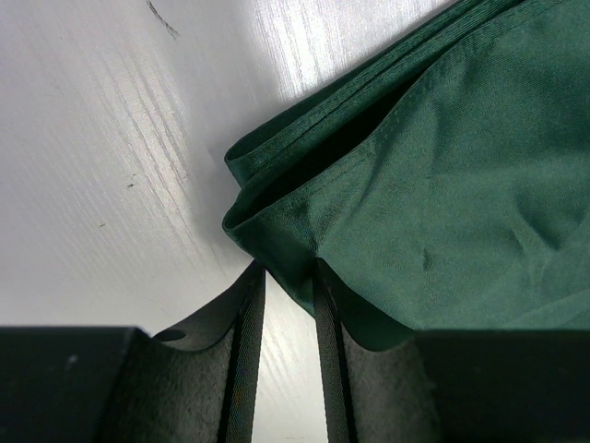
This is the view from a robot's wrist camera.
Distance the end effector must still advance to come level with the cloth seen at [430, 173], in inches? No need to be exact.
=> 1 in
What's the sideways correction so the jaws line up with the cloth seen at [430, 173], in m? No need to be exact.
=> 0.06 m right
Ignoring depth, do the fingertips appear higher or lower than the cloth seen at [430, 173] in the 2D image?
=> lower
